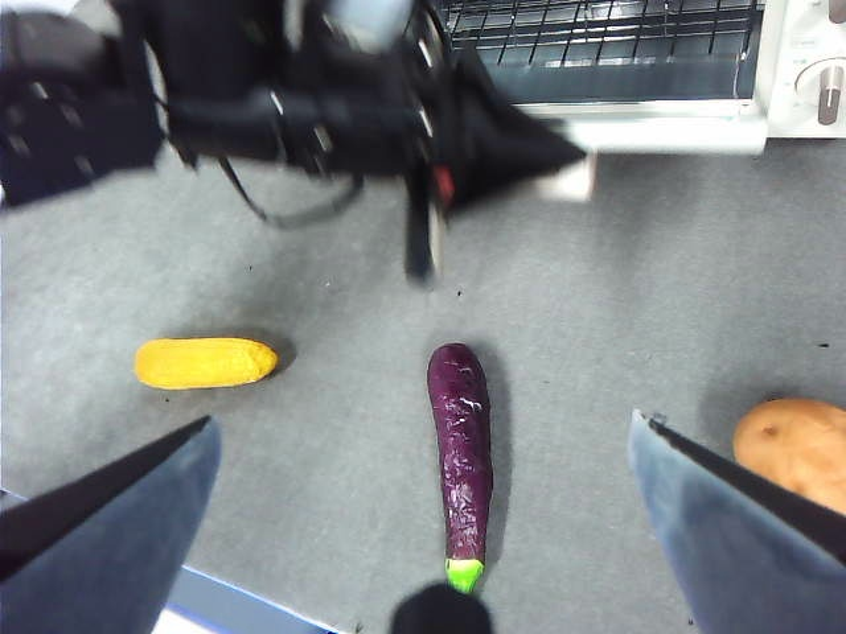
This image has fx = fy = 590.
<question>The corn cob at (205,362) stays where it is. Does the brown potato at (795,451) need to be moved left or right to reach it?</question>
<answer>Left.</answer>
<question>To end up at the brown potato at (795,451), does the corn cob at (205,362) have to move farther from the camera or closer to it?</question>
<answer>Closer.</answer>
